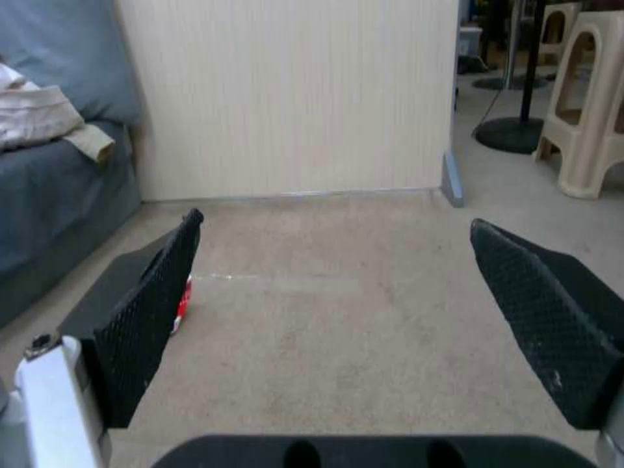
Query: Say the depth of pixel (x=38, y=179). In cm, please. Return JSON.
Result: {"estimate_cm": 82.7}
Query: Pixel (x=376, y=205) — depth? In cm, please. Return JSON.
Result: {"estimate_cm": 113.8}
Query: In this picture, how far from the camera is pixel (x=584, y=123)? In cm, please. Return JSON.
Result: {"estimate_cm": 102.6}
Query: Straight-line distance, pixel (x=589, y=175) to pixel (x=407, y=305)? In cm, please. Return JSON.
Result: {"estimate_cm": 79.5}
